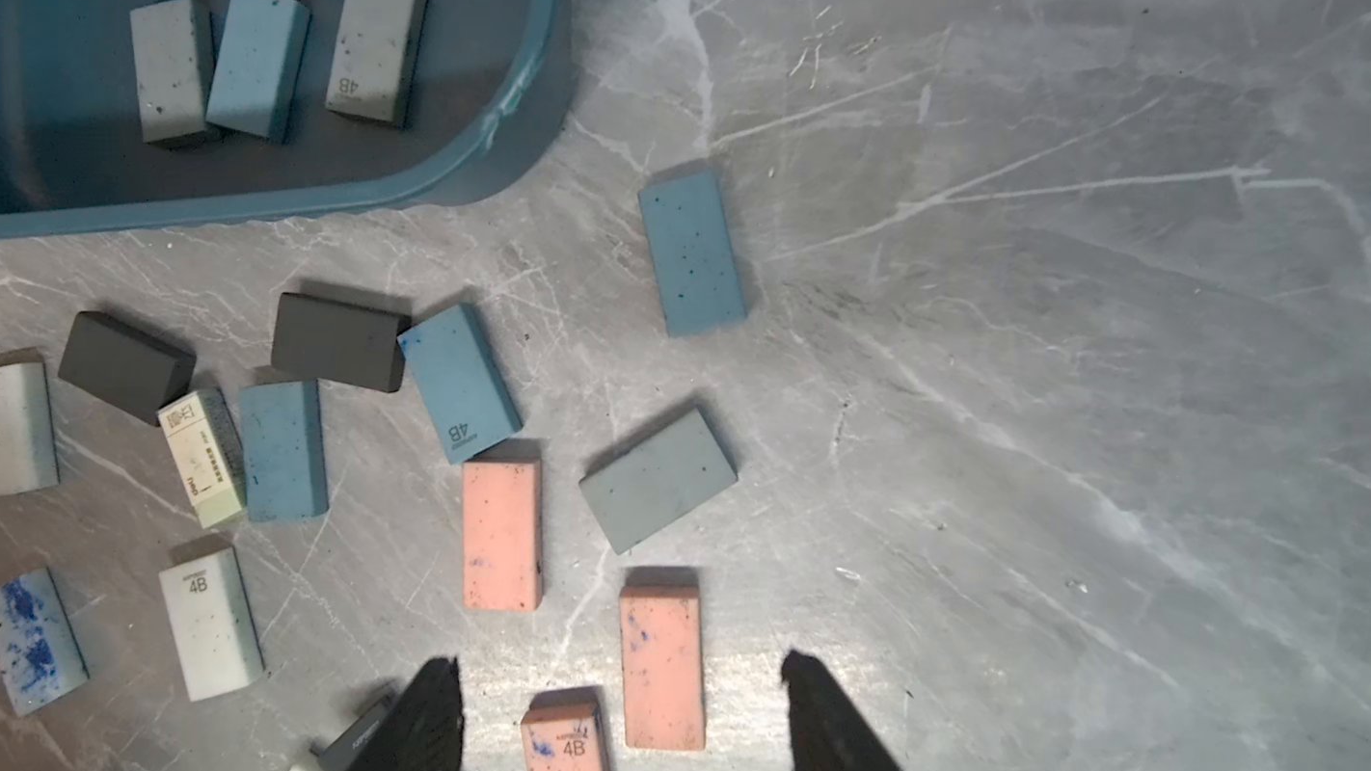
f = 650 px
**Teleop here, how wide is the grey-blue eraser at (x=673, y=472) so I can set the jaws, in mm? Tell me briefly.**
The grey-blue eraser at (x=673, y=472) measures 25 millimeters across.

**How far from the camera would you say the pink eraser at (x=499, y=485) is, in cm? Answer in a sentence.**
The pink eraser at (x=499, y=485) is at a depth of 20.9 centimeters.

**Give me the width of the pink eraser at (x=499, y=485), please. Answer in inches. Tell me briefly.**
Measured across, the pink eraser at (x=499, y=485) comes to 1.0 inches.

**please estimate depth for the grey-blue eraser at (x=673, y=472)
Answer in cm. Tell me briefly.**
The depth of the grey-blue eraser at (x=673, y=472) is 20.1 centimeters.

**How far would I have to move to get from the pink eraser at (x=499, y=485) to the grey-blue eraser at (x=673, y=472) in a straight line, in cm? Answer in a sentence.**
The grey-blue eraser at (x=673, y=472) lies at a distance from the pink eraser at (x=499, y=485) of about 5.6 centimeters.

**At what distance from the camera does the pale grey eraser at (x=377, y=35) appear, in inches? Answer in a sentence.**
The camera is separated from the pale grey eraser at (x=377, y=35) by 8.4 inches.

